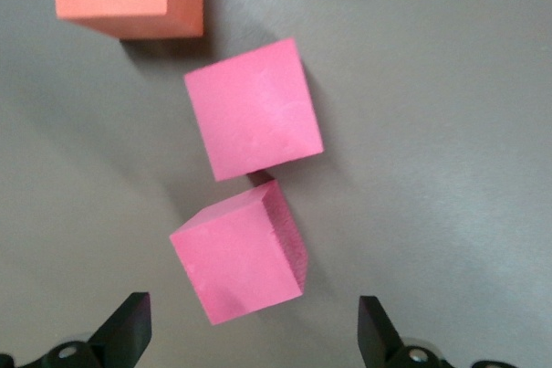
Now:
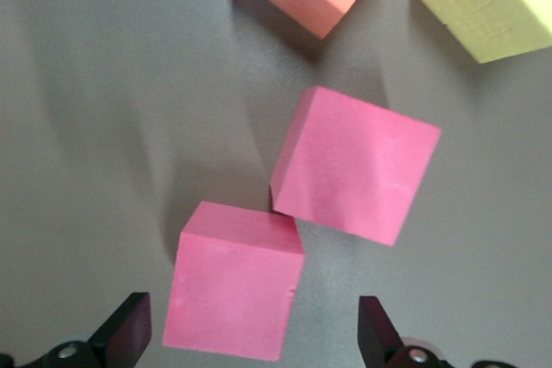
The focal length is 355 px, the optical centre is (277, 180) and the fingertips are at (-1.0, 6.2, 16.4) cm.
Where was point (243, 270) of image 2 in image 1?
[226, 238]
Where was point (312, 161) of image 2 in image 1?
[217, 128]
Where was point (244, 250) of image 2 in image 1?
[216, 224]
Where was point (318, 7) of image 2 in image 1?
[161, 21]
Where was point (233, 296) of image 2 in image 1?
[233, 262]
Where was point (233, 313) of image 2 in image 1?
[242, 275]
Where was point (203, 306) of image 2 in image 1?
[219, 280]
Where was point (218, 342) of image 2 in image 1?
[248, 303]
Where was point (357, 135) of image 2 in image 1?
[234, 88]
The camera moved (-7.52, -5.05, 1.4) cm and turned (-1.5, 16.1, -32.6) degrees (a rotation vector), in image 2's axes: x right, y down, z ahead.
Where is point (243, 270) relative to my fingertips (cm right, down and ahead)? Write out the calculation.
Match in image 1: (226, 238)
Lens distortion: small
With the camera's turn undone = (226, 238) rotated by (1.5, -16.1, 32.6) degrees = (99, 165)
Parallax in x = 99 - 243 = -144 px
Pixels from centre = 99 - 277 = -178 px
Depth = (focal length × move right - pixels from centre × move ahead) / parallax = (355 × (-7.52) - (-178) × 1.4) / (-144) = (-2669.6 - (-249.2)) / (-144) = -2420.4 / (-144) = 16.8 cm
Right of the camera = (x - centre x) × depth / focal length = (243 - 277) × 16.8 / 355 = -1.6 cm
Down from the camera = (y - centre y) × depth / focal length = (270 - 180) × 16.8 / 355 = 4.3 cm
From the fingertips = (right, down, depth) - fingertips = (-1.6, 4.3, 16.8) - (-1.0, 6.2, 16.4) = (-0.6, -1.9, 0.4) cm
Is that point where the fingertips would close? no
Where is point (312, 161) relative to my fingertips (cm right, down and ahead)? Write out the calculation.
Match in image 1: (217, 128)
Lens distortion: small
With the camera's turn undone = (217, 128) rotated by (1.5, -16.1, 32.6) degrees = (157, 59)
Parallax in x = 157 - 312 = -155 px
Pixels from centre = 157 - 277 = -120 px
Depth = (focal length × move right - pixels from centre × move ahead) / parallax = (355 × (-7.52) - (-120) × 1.4) / (-155) = (-2669.6 - (-168)) / (-155) = -2501.6 / (-155) = 16.1 cm
Right of the camera = (x - centre x) × depth / focal length = (312 - 277) × 16.1 / 355 = 1.6 cm
Down from the camera = (y - centre y) × depth / focal length = (161 - 180) × 16.1 / 355 = -0.9 cm
From the fingertips = (right, down, depth) - fingertips = (1.6, -0.9, 16.1) - (-1.0, 6.2, 16.4) = (2.6, -7.1, -0.3) cm
Is that point where the fingertips would close? no
